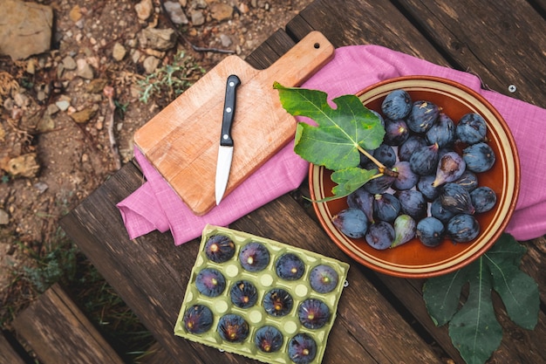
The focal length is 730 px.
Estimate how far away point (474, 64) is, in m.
1.123
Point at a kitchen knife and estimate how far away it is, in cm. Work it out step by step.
Location: (227, 139)
Edges: (218, 203), (234, 74)
Span in pixels = √((234 − 218)² + (203 − 74)²) = 130 px
Physical span ≈ 19.7 cm
Distance from the camera = focal length × physical span / span in pixels = 730 × 19.7 / 130 = 110.6 cm
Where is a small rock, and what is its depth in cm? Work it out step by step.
Location: (158, 38)
Edges: (139, 37), (175, 39)
Span in pixels = √((175 − 139)² + (39 − 37)²) = 36 px
Physical span ≈ 7.4 cm
Distance from the camera = focal length × physical span / span in pixels = 730 × 7.4 / 36 = 150.1 cm
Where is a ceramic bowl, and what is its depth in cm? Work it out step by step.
Location: (494, 179)
Edges: (377, 270), (487, 100)
Span in pixels = √((487 − 377)² + (270 − 100)²) = 202 px
Physical span ≈ 27.8 cm
Distance from the camera = focal length × physical span / span in pixels = 730 × 27.8 / 202 = 100.5 cm
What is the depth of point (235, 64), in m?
1.126
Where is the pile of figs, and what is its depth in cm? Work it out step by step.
Location: (421, 178)
Edges: (374, 246), (467, 113)
Span in pixels = √((467 − 374)² + (246 − 113)²) = 162 px
Physical span ≈ 22.2 cm
Distance from the camera = focal length × physical span / span in pixels = 730 × 22.2 / 162 = 100.0 cm
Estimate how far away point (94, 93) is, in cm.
149.7
